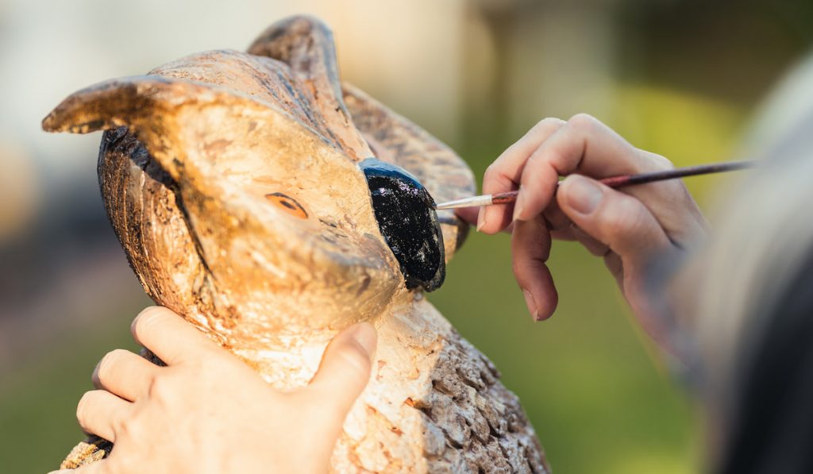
Question: Tell me the distance from the viewpoint to the paintbrush at <610, 183>. (in millimeters) A rough figure will do.
Answer: 371 millimetres.

